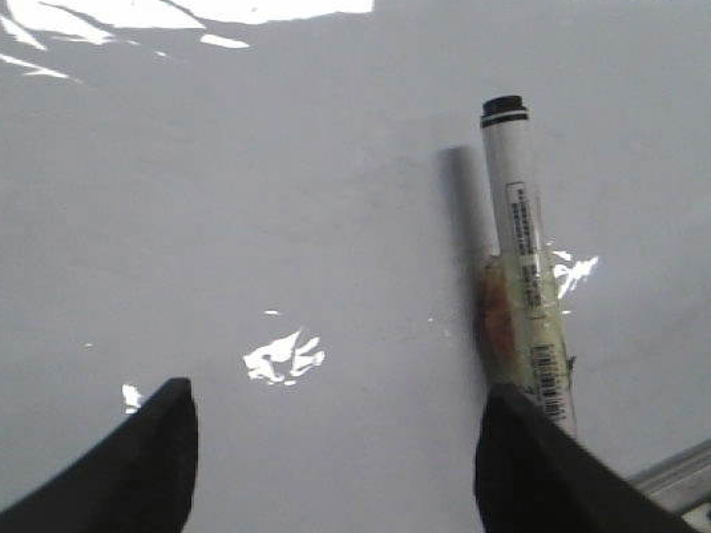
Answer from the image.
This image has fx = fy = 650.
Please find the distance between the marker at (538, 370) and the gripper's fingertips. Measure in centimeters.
11.5 cm
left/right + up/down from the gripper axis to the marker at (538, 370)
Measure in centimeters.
right 6.5 cm, down 4.2 cm
